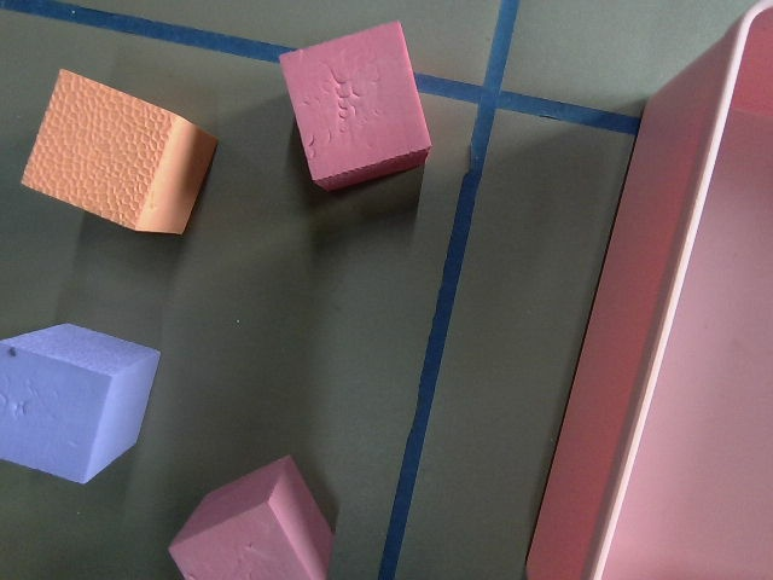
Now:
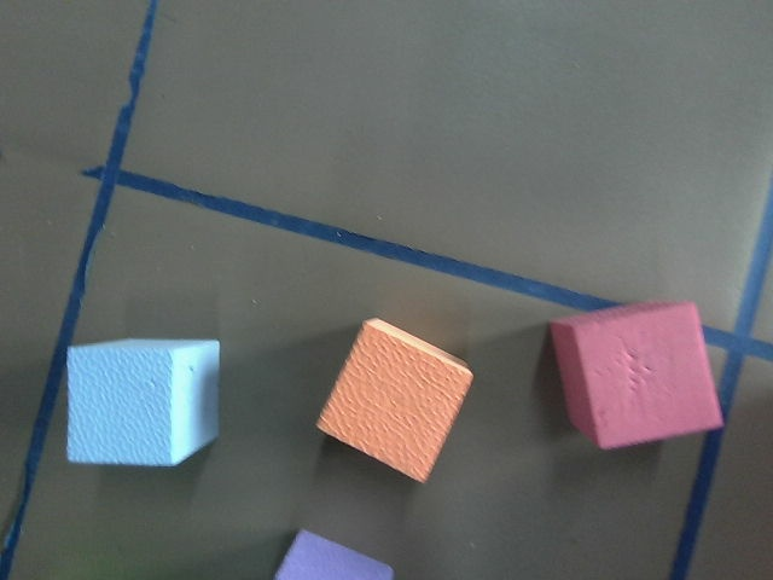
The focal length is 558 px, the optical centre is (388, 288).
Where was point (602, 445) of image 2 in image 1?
[315, 178]
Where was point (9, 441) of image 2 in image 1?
out of view
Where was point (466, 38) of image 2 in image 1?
out of view
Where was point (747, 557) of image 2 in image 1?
[506, 310]
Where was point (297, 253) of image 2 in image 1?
[32, 34]
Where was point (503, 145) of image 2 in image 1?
out of view
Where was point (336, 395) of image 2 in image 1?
[38, 149]
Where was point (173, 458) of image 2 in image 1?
out of view
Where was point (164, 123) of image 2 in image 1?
out of view
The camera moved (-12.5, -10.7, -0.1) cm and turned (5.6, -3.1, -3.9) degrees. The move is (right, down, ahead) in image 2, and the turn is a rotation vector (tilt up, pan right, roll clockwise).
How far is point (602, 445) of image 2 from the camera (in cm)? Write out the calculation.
In image 1: (315, 178)
Lens distortion: small
Without the rotation = (315, 178) rotated by (-5.6, 3.1, 3.9) degrees = (352, 231)
Parallax in x = 352 - 602 = -250 px
Pixels from centre = 352 - 388 = -36 px
Depth = (focal length * move right - pixels from centre * move ahead) / parallax = (558 * (-12.5) - (-36) * (-0.1)) / (-250) = (-6975 - 3.6) / (-250) = -6978.6 / (-250) = 27.9 cm
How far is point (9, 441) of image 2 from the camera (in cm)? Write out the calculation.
In image 1: out of view, so can't triangulate
Estimated depth ~ 36.3 cm
